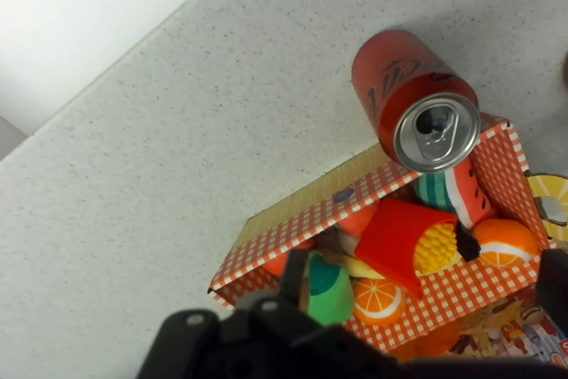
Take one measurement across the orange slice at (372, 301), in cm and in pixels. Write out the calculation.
Physical size ≈ 4.8 cm
Endpoints: (355, 301), (405, 301)
Size in the image = 405 − 355 = 50 px
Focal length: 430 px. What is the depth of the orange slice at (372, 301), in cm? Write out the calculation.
Depth = focal length × physical size ÷ size in the image = 430 × 4.8 ÷ 50 = 41.3 cm
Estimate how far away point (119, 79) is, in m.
0.328
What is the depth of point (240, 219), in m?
0.425
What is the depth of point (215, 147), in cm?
37.4
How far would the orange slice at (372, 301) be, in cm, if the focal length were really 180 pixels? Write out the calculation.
Depth = focal length × physical size ÷ size in the image = 180 × 4.8 ÷ 50 = 17.3 cm
